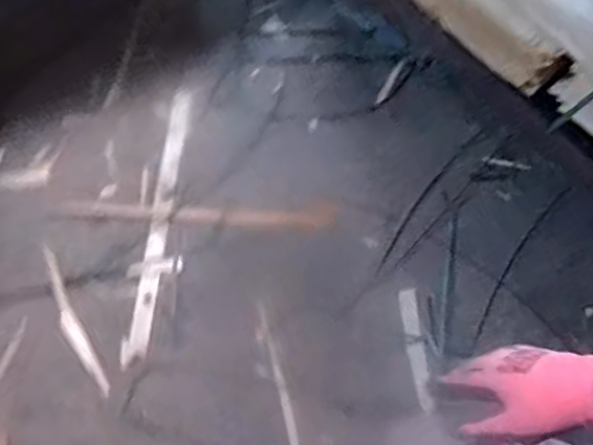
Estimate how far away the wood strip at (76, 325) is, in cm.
131.8
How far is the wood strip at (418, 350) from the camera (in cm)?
131.7
